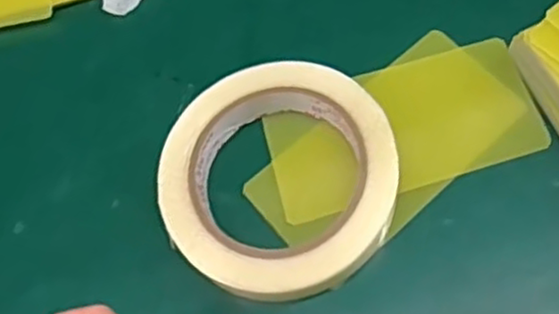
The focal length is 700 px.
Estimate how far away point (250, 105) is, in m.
0.326
